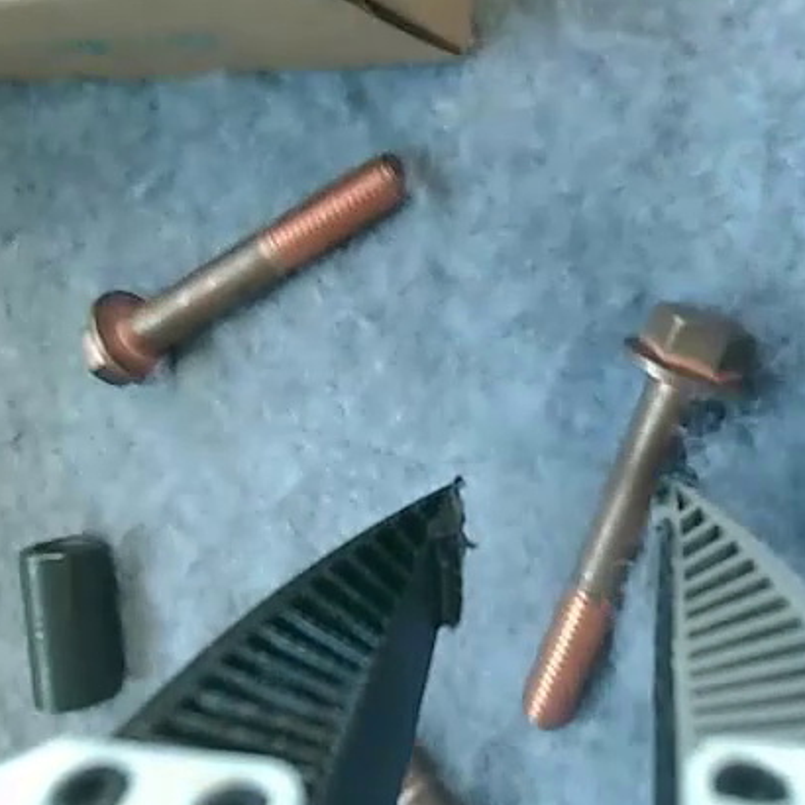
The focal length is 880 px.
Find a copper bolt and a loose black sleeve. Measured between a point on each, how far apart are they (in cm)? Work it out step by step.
Copper bolt: pixel (625, 495), depth ~ 13.9 cm
Loose black sleeve: pixel (71, 619), depth ~ 18.7 cm
Difference across the image ~ 11.4 cm
Depth difference = 18.7 - 13.9 = 4.8 cm
Straight-line distance = sqrt(difference across the image**2 + depth difference**2) = sqrt(11.4**2 + 4.8**2) = 12.4 cm
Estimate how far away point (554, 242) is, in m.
0.148
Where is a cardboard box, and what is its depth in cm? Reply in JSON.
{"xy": [158, 6], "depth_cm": 12.6}
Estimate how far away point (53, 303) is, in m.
0.199
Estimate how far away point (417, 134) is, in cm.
15.7
